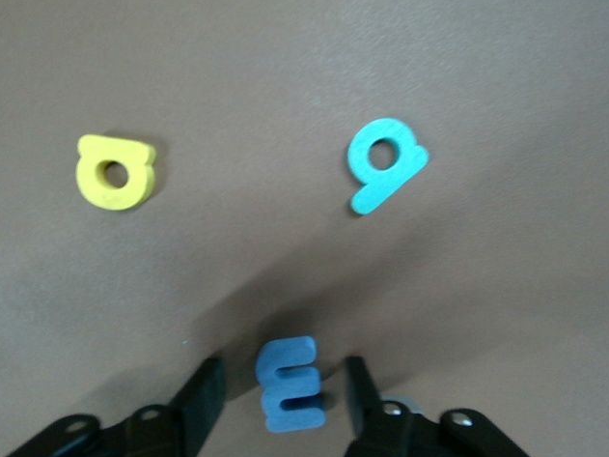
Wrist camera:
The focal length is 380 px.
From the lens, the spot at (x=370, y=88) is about 0.13 meters away.
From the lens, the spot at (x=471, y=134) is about 0.14 meters away.
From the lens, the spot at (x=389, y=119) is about 0.13 meters away.
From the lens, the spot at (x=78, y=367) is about 0.15 meters away.
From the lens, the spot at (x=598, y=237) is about 0.14 meters away.
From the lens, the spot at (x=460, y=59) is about 0.13 meters away.
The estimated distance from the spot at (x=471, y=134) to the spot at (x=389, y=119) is 0.03 meters.
